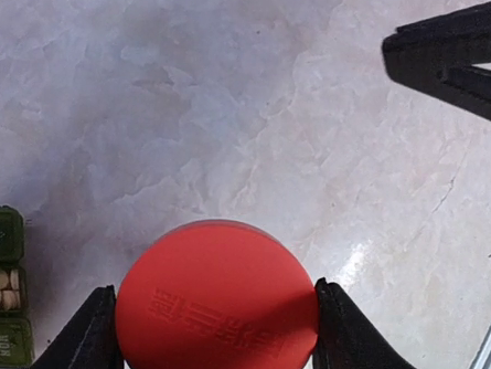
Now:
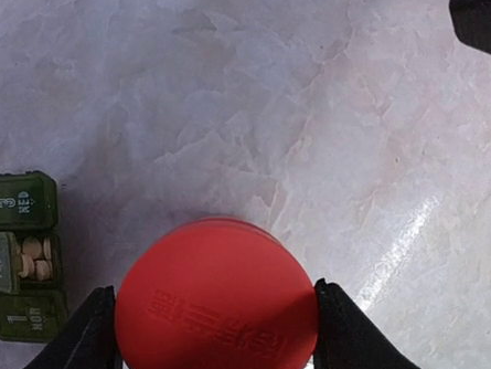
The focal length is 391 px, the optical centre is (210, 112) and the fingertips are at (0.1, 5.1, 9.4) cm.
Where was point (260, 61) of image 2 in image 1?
[213, 114]
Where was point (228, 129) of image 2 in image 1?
[182, 175]
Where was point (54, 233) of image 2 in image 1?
[20, 265]
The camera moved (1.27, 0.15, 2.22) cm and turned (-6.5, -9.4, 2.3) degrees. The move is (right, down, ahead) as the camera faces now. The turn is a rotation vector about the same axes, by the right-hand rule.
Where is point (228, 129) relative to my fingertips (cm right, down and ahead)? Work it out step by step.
Same point in image 1: (182, 175)
Lens distortion: small
Without the rotation = (182, 175) rotated by (6.5, 9.4, -2.3) degrees = (248, 130)
Parallax in x = 248 - 228 = 20 px
Pixels from centre = 248 - 210 = 38 px
Depth = (focal length · move right - pixels from centre · move ahead) / parallax = (391 · 1.27 - 38 · 2.22) / 20 = (496.57 - 84.36) / 20 = 412.21 / 20 = 20.6 cm
Right of the camera = (x - centre x) · depth / focal length = (228 - 210) · 20.6 / 391 = 0.9 cm
Down from the camera = (y - centre y) · depth / focal length = (129 - 112) · 20.6 / 391 = 0.9 cm
Offset = (right, down, depth) - fingertips = (0.9, 0.9, 20.6) - (0.1, 5.1, 9.4) = (0.8, -4.2, 11.2) cm
Between the fingers? no
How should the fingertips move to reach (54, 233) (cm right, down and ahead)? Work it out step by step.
Same point in image 1: (20, 265)
Lens distortion: too large to triangulate
Depth ≈ 18.5 cm
Right of the camera ≈ -8.1 cm
Down from the camera ≈ 6.3 cm
Offset = (right, down, depth) - fingertips = (-8.1, 6.3, 18.5) - (0.1, 5.1, 9.4) = (-8.2, 1.2, 9.1) cm
Between the fingers? no
